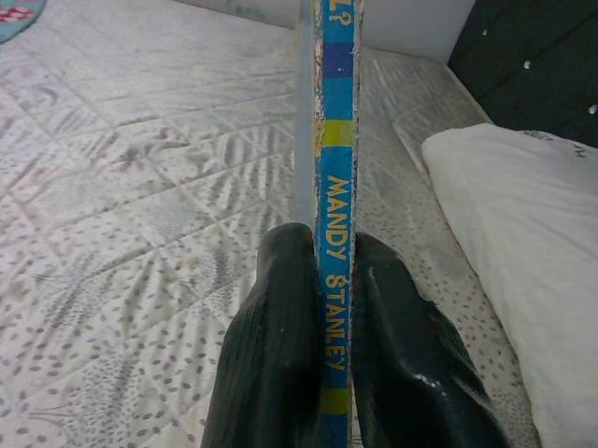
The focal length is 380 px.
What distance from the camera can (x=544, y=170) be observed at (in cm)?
61.7

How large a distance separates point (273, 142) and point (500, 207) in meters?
0.427

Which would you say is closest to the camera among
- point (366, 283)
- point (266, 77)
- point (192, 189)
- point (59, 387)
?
point (366, 283)

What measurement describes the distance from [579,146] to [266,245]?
0.794 m

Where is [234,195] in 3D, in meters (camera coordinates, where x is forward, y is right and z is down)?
(0.618, -0.114, -0.048)

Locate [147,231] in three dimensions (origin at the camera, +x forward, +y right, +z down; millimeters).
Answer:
(523, -219, 9)

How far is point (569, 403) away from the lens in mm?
418

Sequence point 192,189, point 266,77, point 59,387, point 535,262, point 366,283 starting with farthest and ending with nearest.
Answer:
point 266,77
point 192,189
point 535,262
point 59,387
point 366,283

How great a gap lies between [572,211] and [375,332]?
0.602 metres

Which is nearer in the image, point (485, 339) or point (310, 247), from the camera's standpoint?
point (310, 247)

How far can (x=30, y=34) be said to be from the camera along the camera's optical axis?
0.855 metres

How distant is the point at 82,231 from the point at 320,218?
516 millimetres

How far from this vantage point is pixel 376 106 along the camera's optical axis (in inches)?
39.44

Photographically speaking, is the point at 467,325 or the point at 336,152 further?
the point at 467,325

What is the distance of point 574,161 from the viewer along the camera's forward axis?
637 mm

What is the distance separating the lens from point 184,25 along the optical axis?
43.04 inches

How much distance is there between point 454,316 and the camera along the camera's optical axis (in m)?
0.556

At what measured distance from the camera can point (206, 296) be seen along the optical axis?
1.550 feet

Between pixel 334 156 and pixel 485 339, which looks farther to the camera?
pixel 485 339

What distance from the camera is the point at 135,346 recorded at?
40.8 centimetres

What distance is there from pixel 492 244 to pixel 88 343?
55.0 centimetres

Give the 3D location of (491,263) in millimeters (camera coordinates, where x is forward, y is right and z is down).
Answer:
(565, 277, 57)

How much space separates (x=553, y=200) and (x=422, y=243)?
0.202 metres
